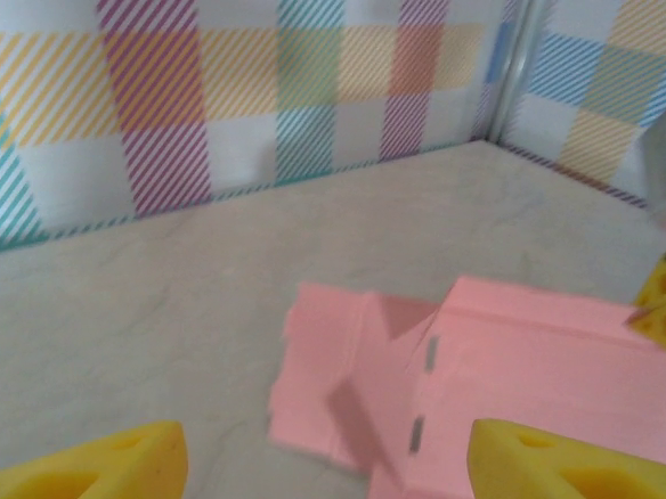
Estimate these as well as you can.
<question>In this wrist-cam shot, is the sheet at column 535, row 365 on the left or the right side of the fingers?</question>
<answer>Looks like right.</answer>
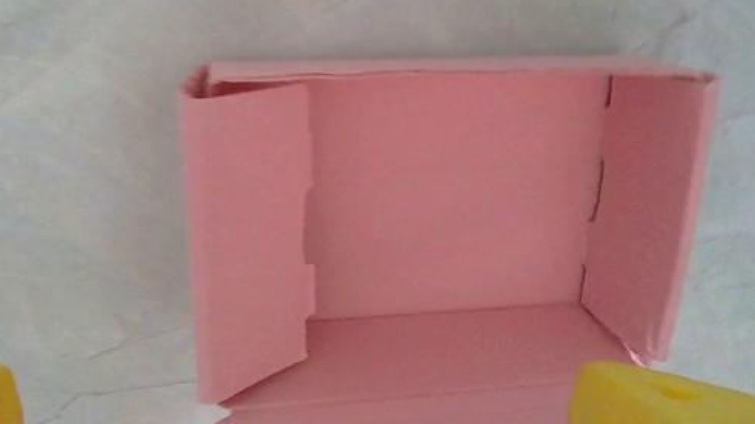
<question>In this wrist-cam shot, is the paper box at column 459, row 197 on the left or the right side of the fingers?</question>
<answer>Looks like right.</answer>
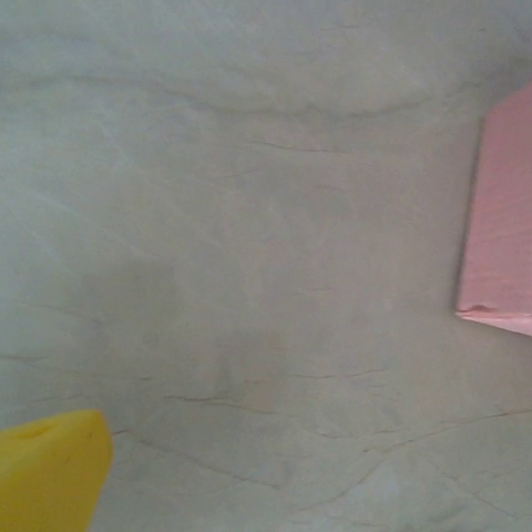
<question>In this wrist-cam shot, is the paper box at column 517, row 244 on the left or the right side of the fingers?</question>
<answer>Looks like right.</answer>
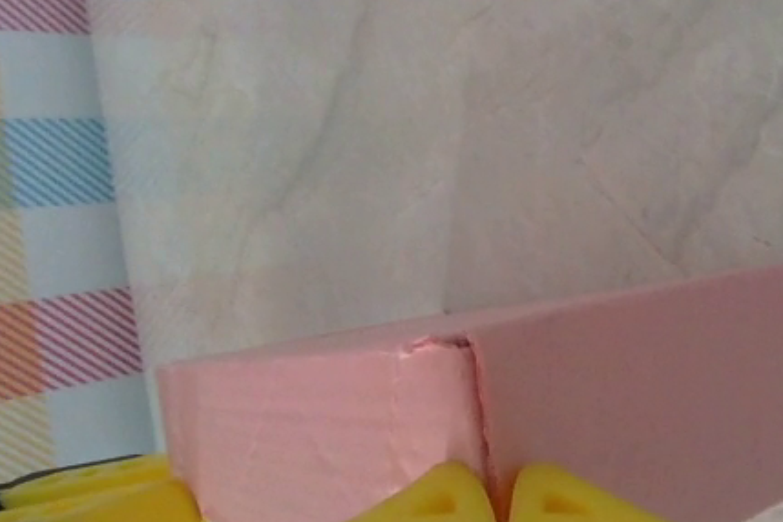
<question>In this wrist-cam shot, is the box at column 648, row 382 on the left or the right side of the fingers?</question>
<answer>Looks like right.</answer>
